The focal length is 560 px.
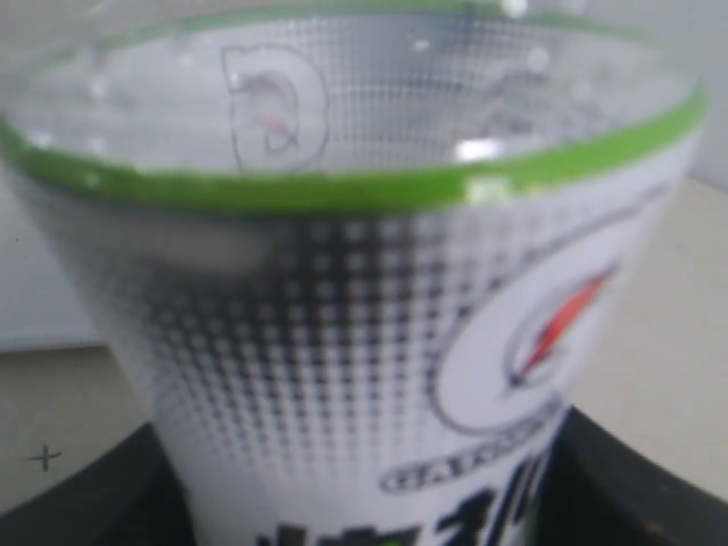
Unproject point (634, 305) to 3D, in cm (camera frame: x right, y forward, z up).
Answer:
(13.9, 28.9, -2.7)

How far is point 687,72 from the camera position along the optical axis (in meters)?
0.353

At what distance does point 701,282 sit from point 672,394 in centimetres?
9.2

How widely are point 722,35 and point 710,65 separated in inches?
0.71

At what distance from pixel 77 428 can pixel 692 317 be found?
28.3 centimetres

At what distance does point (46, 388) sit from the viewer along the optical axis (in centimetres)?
22.4

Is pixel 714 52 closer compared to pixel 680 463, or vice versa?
pixel 680 463

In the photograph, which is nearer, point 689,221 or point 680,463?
point 680,463

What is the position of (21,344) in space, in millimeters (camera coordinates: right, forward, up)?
(-144, 239, -39)

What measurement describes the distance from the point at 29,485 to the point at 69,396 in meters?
0.037

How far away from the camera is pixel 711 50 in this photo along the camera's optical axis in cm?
33.7

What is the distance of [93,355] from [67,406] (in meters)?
0.025

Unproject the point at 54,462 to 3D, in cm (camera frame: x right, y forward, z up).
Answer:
(-10.9, 20.1, -7.4)

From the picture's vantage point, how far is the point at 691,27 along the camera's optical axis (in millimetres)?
340

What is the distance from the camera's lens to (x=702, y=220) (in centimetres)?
35.9

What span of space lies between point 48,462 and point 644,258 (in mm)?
305

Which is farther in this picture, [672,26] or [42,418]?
[672,26]

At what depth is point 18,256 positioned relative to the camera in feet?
0.928

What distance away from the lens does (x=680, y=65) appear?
0.354m

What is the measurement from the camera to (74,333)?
245 millimetres

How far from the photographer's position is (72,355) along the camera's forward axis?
237 millimetres
